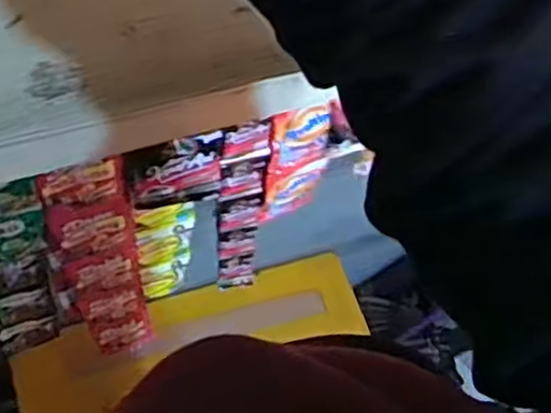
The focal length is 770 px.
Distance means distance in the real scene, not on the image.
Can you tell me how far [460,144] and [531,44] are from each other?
0.034m

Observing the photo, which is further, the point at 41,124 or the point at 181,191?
the point at 181,191

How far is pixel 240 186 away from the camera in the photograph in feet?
2.765

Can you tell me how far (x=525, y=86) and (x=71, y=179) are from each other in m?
0.571

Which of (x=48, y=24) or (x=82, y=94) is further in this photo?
(x=48, y=24)

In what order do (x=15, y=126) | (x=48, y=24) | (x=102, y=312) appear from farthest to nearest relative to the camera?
1. (x=102, y=312)
2. (x=48, y=24)
3. (x=15, y=126)

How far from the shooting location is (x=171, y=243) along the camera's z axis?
0.969 metres

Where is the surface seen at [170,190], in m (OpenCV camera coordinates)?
(-0.106, -0.016, 0.775)

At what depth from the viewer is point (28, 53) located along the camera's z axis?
44.1cm

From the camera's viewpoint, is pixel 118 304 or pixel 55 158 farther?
pixel 118 304

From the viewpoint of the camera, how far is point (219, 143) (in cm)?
73.1

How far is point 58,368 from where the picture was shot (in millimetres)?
1569

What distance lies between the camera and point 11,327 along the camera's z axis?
109.4 cm

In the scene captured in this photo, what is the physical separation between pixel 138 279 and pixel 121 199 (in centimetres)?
23.0

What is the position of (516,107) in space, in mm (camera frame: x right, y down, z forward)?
(68, -28, 221)

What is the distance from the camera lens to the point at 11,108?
1.401 ft

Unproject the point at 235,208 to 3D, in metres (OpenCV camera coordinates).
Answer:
(-0.048, 0.002, 0.910)

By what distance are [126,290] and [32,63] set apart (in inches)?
24.17

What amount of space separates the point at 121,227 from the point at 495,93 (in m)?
0.671

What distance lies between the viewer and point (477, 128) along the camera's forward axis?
226 mm

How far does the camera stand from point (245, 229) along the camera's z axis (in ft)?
3.182

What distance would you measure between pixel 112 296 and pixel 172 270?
0.094 m

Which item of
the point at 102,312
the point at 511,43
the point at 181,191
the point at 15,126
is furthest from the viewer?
the point at 102,312
